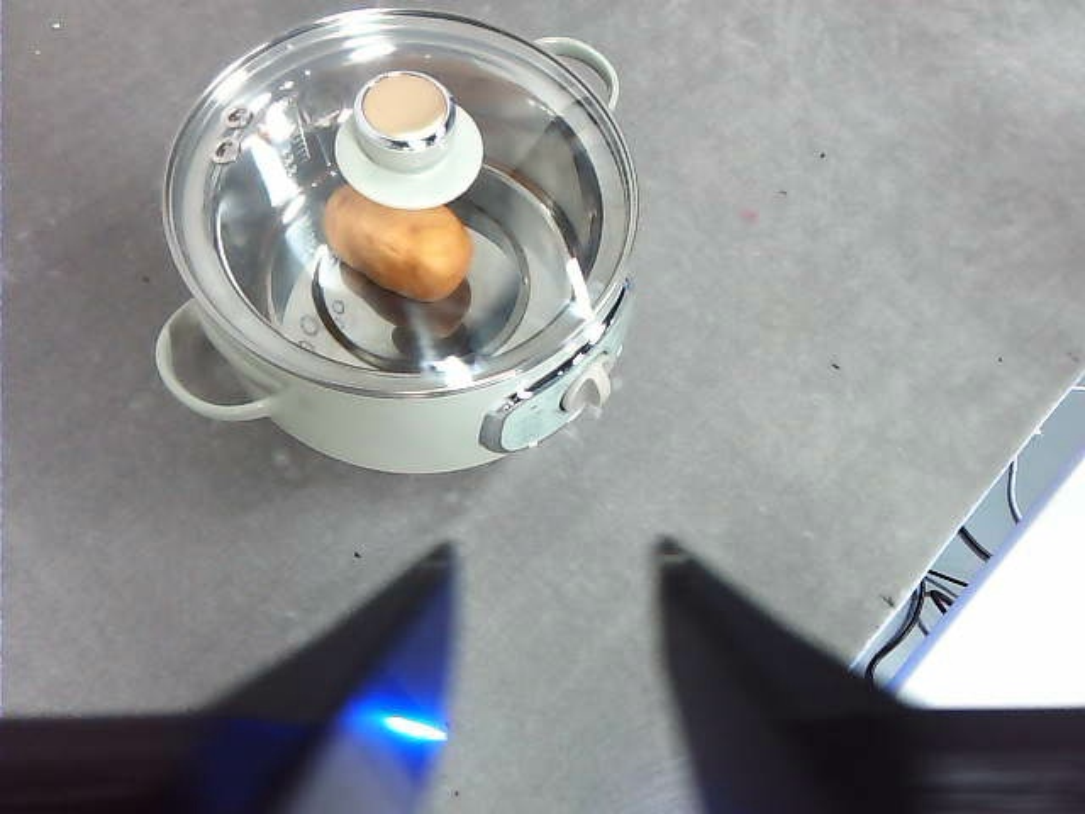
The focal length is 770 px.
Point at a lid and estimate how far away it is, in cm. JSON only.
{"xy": [428, 131], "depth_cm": 34.9}
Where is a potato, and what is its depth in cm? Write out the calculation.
Position in the image: (416, 253)
Edges: (323, 229), (471, 262)
Size in pixels = √((471 − 323)² + (262 − 229)²) = 152 px
Actual size ≈ 8.3 cm
Depth = focal length × actual size / size in pixels = 770 × 8.3 / 152 = 42.0 cm
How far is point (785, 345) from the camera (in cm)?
54.2
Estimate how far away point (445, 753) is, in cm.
42.8
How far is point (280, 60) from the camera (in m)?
0.418
